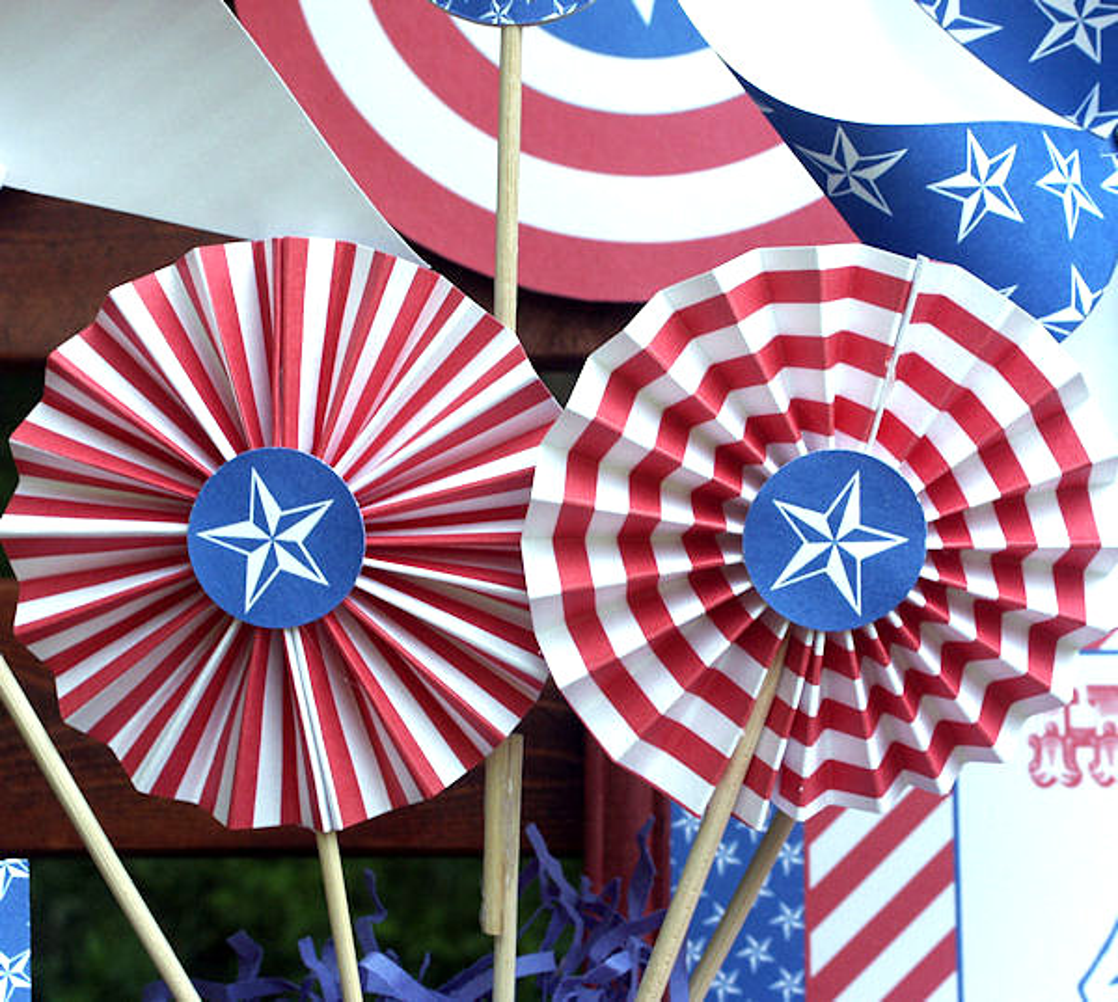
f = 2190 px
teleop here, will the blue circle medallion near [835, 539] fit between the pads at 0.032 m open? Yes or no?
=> no
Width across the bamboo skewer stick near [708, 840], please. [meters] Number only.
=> 0.006
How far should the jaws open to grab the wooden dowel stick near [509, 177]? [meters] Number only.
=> 0.005
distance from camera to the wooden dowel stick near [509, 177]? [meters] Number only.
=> 0.622
